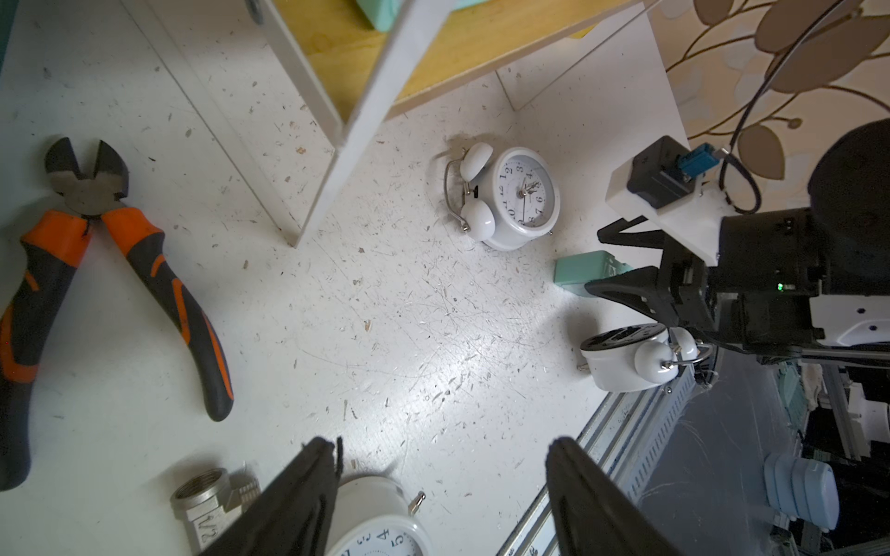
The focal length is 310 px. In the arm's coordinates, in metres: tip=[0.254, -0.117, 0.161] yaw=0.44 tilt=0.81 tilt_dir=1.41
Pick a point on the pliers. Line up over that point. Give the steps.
Pliers: at (75, 188)
Going straight down, the gripper lands at: (337, 385)
Offset right in the picture ≈ -0.137 m
Offset up in the picture ≈ 0.103 m
Picture right, in the arm's axes = (cos(yaw), sin(yaw)) = (cos(0.44), sin(0.44)) = (0.905, 0.426)
Picture up, in the arm's axes = (-sin(yaw), cos(yaw)) = (-0.426, 0.905)
Move = offset right × picture right + offset up × picture up = -0.137 × (0.905, 0.426) + 0.103 × (-0.426, 0.905) = (-0.168, 0.035) m
Target = tip + move = (0.254, -0.117) + (-0.168, 0.035) = (0.086, -0.082) m
Length of the move = √((-0.168)² + 0.035²) = 0.172 m
Lined up before the move (within 0.02 m)? 0.172 ≥ 0.02, so no
